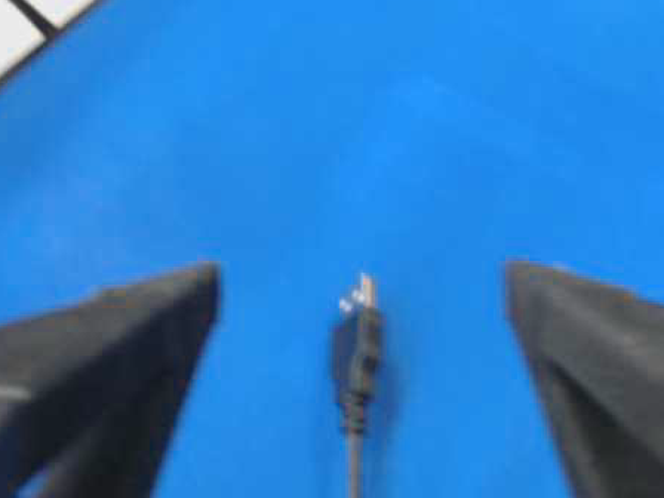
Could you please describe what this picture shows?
A blurry close view shows a dark cable end with metal prongs lying on a bright blue surface between two dark gripper fingers, with a bit of white, dark-lined surface in the top left corner.
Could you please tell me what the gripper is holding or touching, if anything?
The gripper isn't holding anything, as there is a gap between its fingers and everything else in view.
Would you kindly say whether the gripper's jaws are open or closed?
They are open.
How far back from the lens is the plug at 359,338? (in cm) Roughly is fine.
Approximately 26cm
